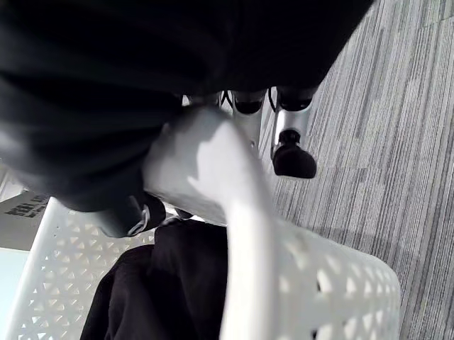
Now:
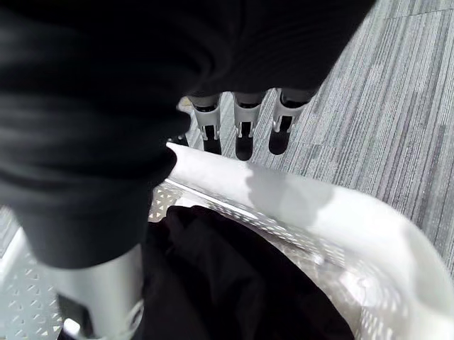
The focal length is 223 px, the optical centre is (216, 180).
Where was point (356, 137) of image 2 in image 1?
[400, 156]
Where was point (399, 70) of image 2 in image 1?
[437, 82]
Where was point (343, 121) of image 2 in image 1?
[386, 142]
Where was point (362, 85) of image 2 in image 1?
[400, 103]
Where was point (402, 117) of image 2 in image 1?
[445, 132]
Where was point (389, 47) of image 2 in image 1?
[423, 59]
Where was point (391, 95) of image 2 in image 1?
[432, 109]
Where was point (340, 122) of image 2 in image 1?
[382, 144]
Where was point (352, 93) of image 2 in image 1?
[391, 112]
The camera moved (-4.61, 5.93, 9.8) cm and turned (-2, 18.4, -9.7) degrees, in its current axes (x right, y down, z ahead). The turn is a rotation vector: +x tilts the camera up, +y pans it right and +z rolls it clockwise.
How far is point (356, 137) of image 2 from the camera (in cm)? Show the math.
Same point in image 1: (400, 156)
Lens distortion: small
Without the rotation = (400, 156) rotated by (2, -18.4, 9.7) degrees = (304, 174)
Parallax in x = 304 - 356 = -52 px
Pixels from centre = 304 - 216 = 88 px
Depth = (focal length · move right - pixels from centre · move ahead) / parallax = (223 · (-4.61) - 88 · 9.8) / (-52) = (-1028.03 - 862.4) / (-52) = -1890.43 / (-52) = 36.4 cm
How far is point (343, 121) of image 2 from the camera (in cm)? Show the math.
Same point in image 1: (386, 142)
Lens distortion: small
Without the rotation = (386, 142) rotated by (2, -18.4, 9.7) degrees = (297, 160)
Parallax in x = 297 - 343 = -46 px
Pixels from centre = 297 - 216 = 81 px
Depth = (focal length · move right - pixels from centre · move ahead) / parallax = (223 · (-4.61) - 81 · 9.8) / (-46) = (-1028.03 - 793.8) / (-46) = -1821.83 / (-46) = 39.6 cm
